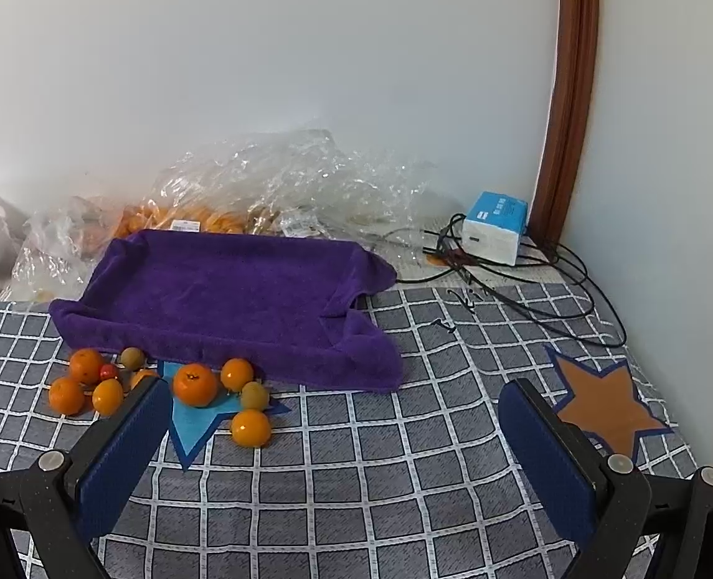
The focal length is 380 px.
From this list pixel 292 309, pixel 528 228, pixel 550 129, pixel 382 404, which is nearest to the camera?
pixel 382 404

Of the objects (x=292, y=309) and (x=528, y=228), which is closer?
(x=292, y=309)

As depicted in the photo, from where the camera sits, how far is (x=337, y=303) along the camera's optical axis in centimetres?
43.8

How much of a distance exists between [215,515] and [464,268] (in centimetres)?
43.0

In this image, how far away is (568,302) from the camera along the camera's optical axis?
1.584ft

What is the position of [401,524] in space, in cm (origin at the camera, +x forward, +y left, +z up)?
(25.1, -3.6, -17.9)

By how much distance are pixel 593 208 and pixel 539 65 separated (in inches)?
10.58

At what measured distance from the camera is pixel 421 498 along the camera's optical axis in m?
0.269

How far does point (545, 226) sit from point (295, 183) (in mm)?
476

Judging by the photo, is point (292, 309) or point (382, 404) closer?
point (382, 404)

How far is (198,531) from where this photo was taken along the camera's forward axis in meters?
0.232

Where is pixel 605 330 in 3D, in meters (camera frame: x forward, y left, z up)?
(0.447, -0.344, -0.060)

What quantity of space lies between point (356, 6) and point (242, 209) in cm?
37.2

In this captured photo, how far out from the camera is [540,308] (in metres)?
0.473

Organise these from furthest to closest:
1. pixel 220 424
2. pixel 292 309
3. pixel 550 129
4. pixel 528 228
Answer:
pixel 528 228 → pixel 550 129 → pixel 292 309 → pixel 220 424

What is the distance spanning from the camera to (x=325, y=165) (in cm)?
56.1

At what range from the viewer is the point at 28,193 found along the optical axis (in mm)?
560

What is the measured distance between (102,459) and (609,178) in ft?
2.225

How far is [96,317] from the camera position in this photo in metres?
0.380

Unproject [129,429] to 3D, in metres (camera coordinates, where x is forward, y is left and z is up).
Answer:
(0.079, 0.056, -0.036)

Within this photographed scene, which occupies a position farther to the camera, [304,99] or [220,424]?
[304,99]

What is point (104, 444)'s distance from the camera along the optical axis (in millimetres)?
70

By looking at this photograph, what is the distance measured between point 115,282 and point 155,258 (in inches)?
3.19
